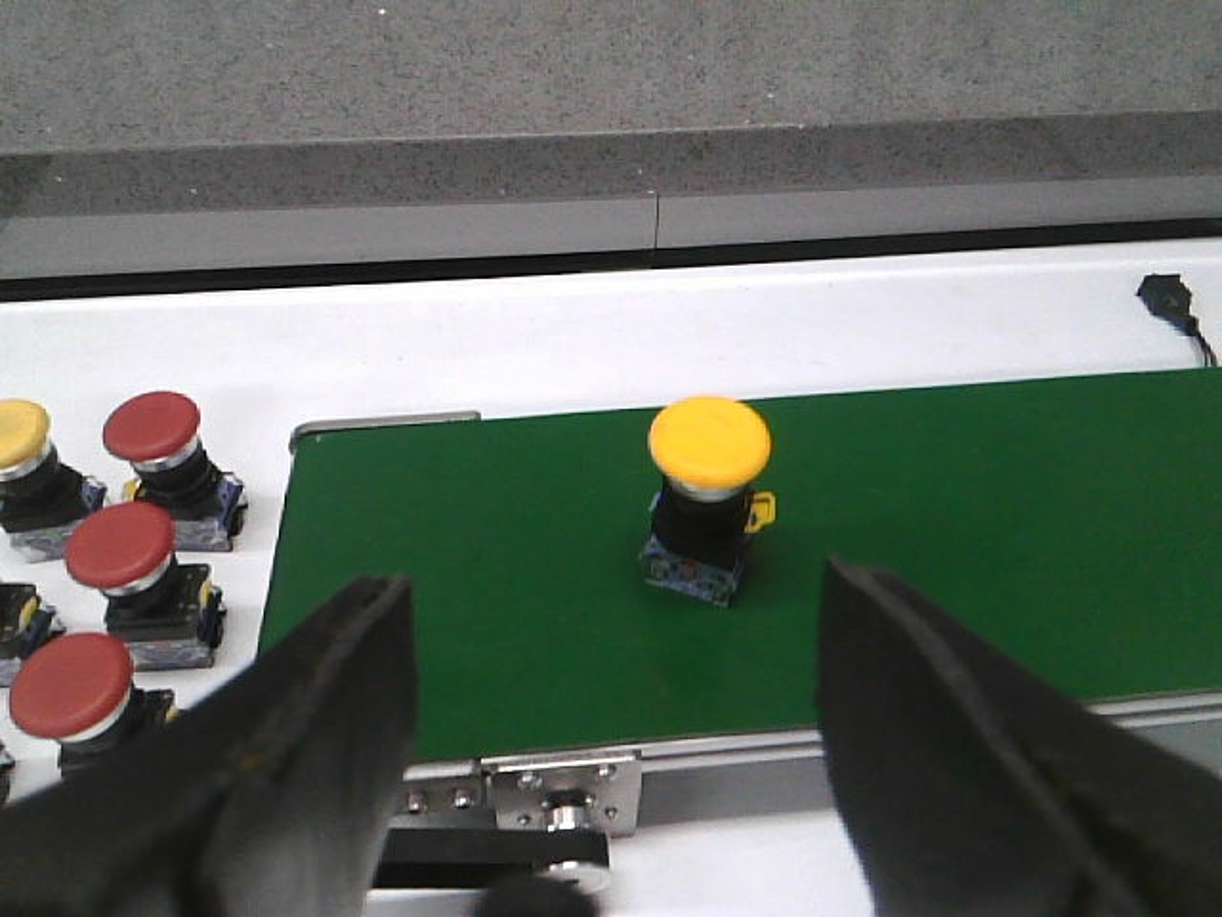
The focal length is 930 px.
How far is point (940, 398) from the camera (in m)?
0.40
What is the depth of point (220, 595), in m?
0.40
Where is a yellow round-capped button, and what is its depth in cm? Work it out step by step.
Location: (711, 440)
Edges: (650, 442), (770, 442)
Span in the image = 770 - 650 = 120 px
Actual span ~ 3.7 cm
Depth = focal length * actual span / span in the image = 930 * 3.7 / 120 = 28.7 cm
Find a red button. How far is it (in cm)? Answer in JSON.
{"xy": [69, 686], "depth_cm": 31.0}
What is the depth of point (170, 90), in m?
0.53
